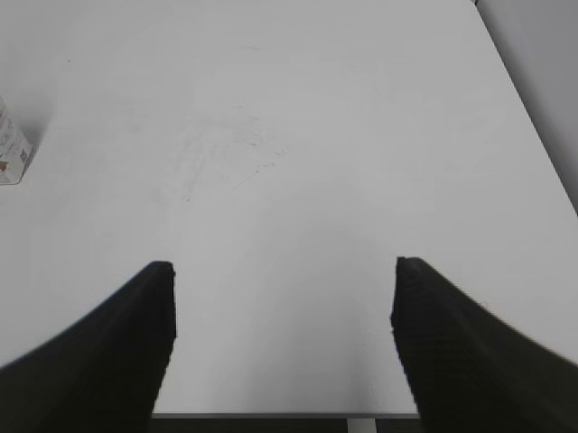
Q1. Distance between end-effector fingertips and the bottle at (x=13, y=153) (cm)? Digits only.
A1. 41.2

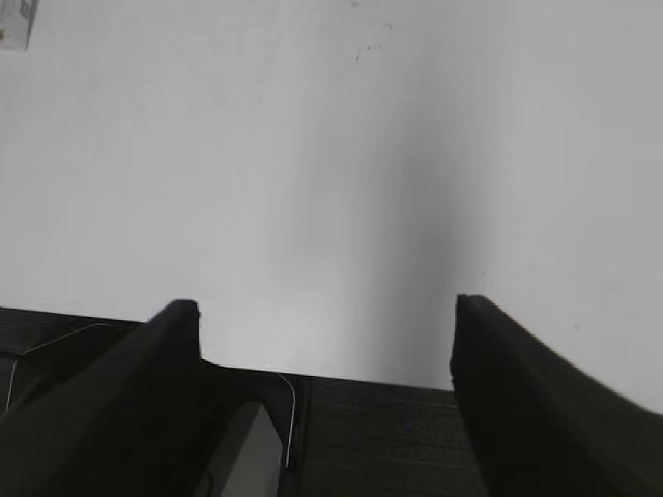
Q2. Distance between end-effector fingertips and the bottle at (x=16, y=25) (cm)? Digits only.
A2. 34.7

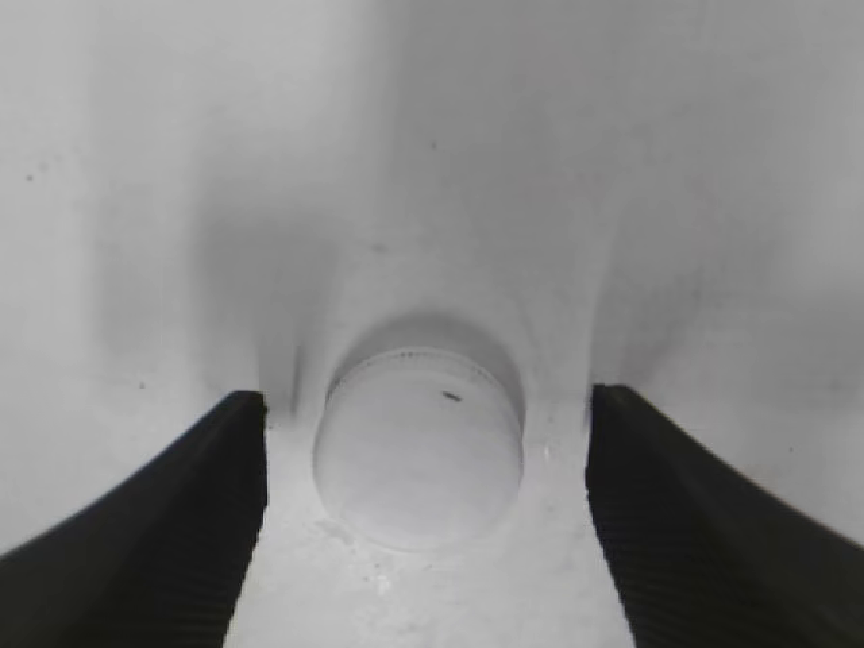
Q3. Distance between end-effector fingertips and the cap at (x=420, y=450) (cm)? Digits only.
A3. 0.4

